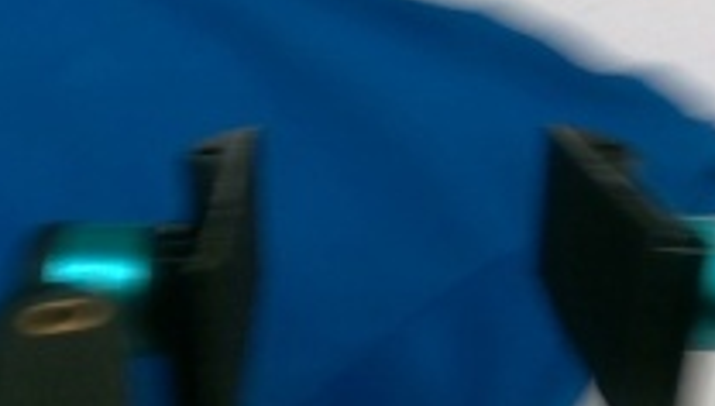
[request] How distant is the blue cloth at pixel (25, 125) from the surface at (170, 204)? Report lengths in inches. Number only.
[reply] 2.4
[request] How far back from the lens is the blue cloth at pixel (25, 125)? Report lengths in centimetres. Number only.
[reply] 22.2
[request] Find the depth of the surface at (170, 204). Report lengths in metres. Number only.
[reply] 0.198
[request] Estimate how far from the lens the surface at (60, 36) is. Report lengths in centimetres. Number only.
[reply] 25.0
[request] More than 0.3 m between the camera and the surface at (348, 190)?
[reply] No
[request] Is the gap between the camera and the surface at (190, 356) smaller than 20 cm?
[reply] Yes
